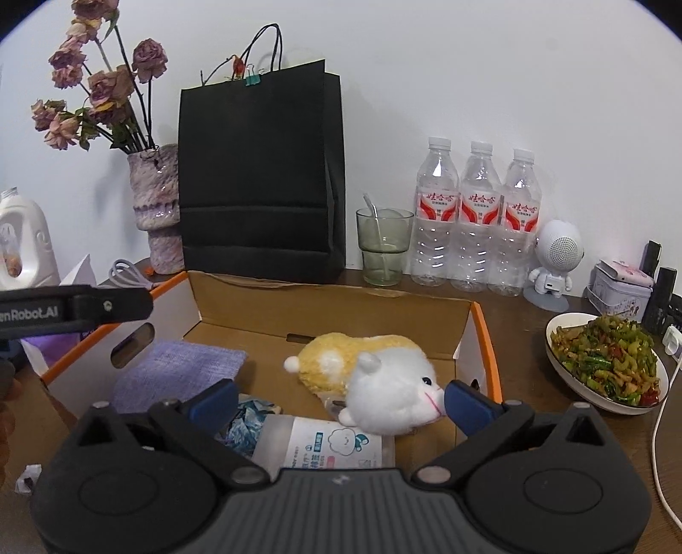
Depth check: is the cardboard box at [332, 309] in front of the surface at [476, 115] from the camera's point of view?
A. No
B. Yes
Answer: B. Yes
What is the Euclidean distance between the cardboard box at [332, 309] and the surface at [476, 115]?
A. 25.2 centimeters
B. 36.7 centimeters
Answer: B. 36.7 centimeters
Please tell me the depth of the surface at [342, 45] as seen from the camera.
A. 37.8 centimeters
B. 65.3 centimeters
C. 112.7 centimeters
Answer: A. 37.8 centimeters
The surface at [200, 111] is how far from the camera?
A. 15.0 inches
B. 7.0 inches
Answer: A. 15.0 inches
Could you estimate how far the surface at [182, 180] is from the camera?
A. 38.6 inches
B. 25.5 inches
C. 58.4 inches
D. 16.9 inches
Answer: D. 16.9 inches
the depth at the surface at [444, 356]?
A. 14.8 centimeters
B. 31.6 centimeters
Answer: B. 31.6 centimeters
